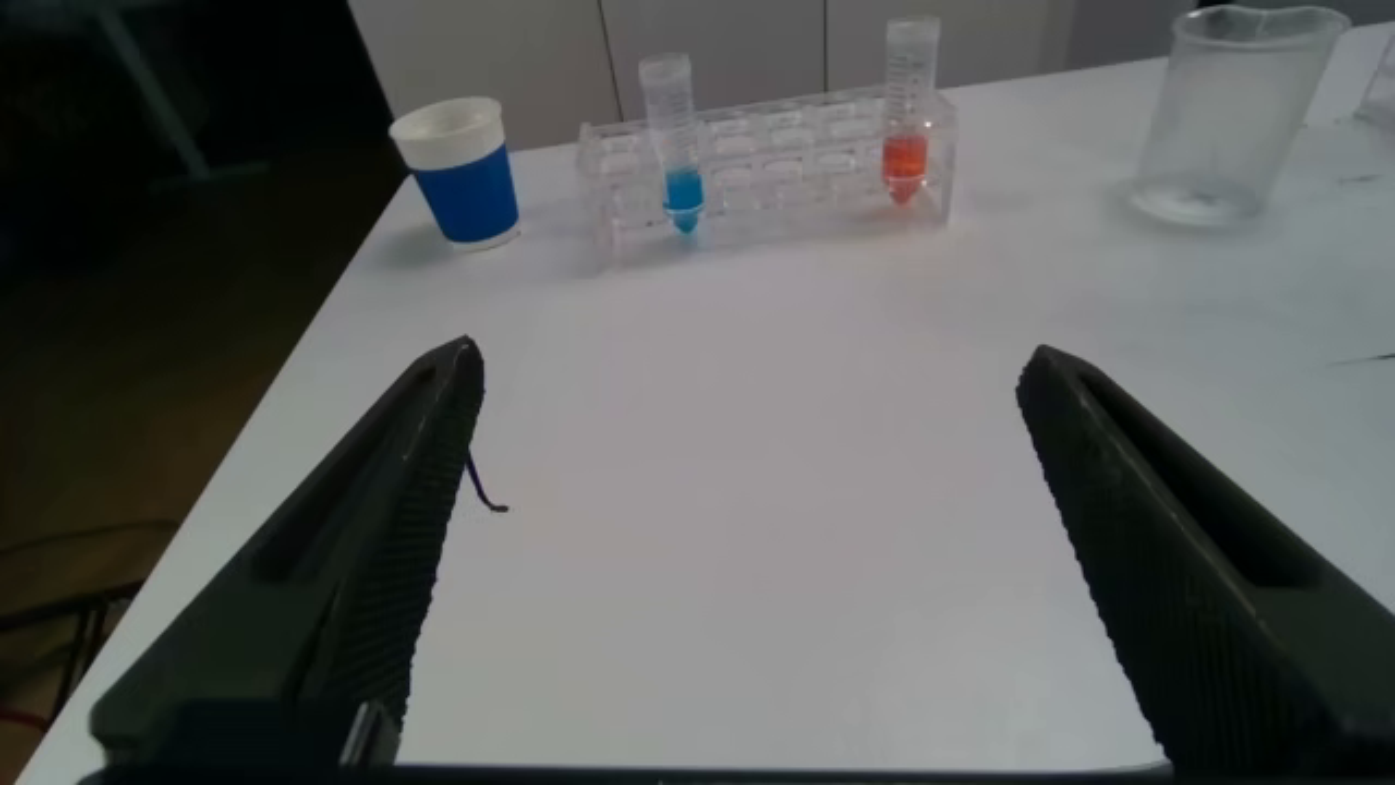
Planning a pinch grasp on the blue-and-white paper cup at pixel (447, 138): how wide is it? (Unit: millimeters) 63 millimeters
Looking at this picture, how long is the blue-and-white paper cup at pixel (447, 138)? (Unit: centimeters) 10.5 centimeters
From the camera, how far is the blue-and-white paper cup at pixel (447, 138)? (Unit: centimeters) 46.3 centimeters
